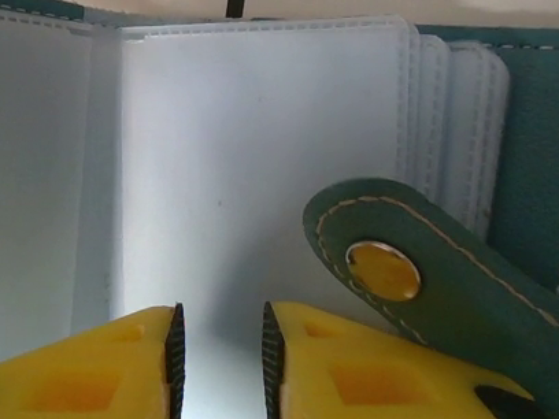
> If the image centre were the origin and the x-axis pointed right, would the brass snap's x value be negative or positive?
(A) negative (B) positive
(B)
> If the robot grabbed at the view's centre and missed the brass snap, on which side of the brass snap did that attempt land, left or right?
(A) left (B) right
(A)
